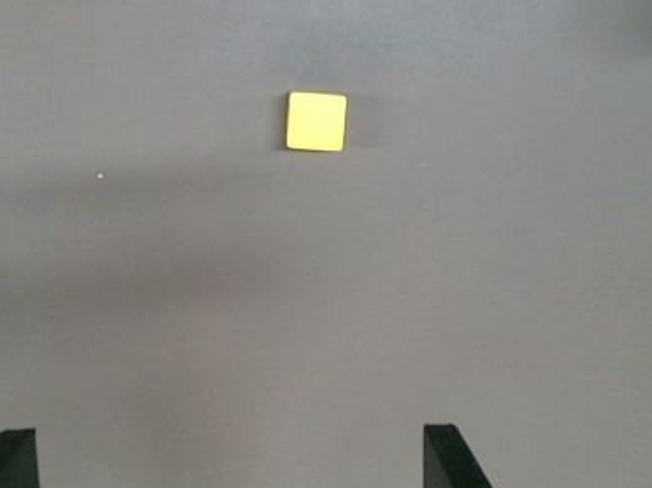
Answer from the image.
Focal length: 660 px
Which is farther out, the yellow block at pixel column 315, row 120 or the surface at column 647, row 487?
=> surface at column 647, row 487
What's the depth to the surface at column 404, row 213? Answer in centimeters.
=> 64.6
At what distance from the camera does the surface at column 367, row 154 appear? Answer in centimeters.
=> 62.9
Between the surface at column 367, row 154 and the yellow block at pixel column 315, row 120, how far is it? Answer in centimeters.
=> 8.0
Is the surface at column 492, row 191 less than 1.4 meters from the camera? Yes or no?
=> Yes.
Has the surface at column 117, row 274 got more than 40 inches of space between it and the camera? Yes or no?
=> No.
